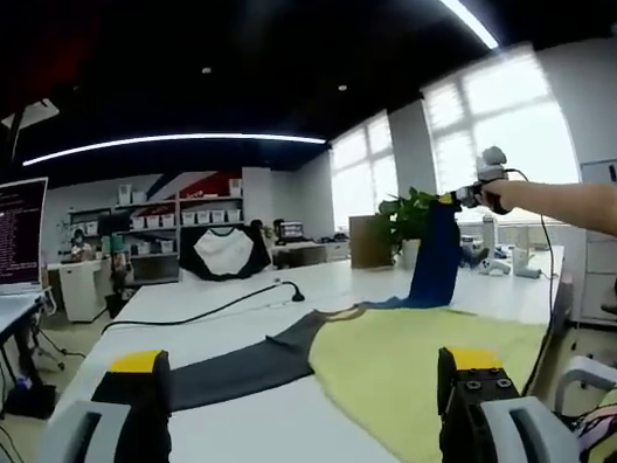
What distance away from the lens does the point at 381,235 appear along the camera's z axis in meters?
1.161

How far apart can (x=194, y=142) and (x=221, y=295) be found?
169.43 inches

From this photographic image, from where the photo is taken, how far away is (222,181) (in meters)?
5.199

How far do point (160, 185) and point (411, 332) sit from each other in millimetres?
5685

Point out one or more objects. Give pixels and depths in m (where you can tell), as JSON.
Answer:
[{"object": "black cable", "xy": [216, 308]}, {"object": "dark grey sleeve", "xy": [240, 370], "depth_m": 0.307}, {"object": "monitor", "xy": [0, 232]}]

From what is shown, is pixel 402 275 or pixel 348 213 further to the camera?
pixel 348 213

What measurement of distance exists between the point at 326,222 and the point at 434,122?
293.4 cm

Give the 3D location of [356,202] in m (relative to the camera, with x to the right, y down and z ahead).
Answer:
(0.816, -0.486, 4.079)

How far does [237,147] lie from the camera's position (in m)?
4.761

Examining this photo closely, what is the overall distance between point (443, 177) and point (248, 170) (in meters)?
4.213

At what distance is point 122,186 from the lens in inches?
159.29

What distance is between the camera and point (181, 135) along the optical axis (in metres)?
3.245

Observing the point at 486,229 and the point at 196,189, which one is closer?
the point at 486,229

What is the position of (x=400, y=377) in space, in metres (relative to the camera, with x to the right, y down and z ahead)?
(0.120, 0.187, 0.262)

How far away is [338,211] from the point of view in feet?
15.042

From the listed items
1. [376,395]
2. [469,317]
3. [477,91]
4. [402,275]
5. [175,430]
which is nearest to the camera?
[175,430]

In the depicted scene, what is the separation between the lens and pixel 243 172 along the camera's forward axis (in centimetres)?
537.5

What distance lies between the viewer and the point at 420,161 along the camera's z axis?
108.96 inches
